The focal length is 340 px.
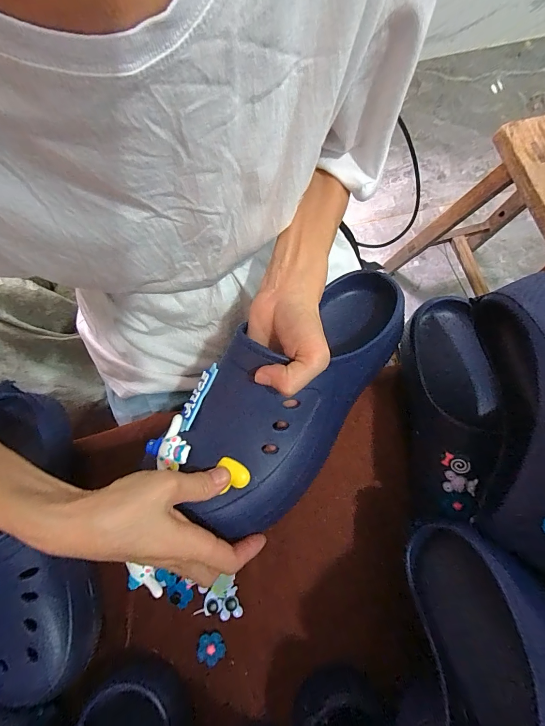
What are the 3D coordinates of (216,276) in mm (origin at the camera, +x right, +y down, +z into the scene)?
(-57, -87, 346)

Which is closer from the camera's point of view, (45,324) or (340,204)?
(340,204)

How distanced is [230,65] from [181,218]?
4.40 inches

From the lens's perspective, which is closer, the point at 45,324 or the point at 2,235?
the point at 2,235

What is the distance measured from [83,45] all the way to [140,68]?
2.3 cm

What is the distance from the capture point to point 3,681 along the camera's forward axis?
0.274 metres

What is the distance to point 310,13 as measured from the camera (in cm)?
17.7

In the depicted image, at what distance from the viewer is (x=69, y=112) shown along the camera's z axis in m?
0.167

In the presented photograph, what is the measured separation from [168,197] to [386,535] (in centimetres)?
35.2

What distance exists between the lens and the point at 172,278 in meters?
0.344

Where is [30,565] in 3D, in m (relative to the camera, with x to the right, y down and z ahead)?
(-0.196, 0.164, 0.277)

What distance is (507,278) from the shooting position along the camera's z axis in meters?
1.139

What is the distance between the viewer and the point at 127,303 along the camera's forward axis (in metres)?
0.388

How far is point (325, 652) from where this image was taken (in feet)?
1.004

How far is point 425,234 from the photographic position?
3.031 ft

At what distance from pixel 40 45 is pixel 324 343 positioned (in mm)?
204

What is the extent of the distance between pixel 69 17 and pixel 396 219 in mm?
1243

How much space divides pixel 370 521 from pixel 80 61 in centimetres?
39.2

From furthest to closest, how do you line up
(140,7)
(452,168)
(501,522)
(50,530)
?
(452,168)
(501,522)
(50,530)
(140,7)

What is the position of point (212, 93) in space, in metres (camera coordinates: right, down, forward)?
(-0.032, -0.145, 0.184)

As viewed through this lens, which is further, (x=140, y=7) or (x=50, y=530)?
(x=50, y=530)

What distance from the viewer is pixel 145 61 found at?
6.04 inches

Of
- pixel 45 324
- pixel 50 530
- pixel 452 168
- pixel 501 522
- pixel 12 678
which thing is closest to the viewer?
pixel 50 530
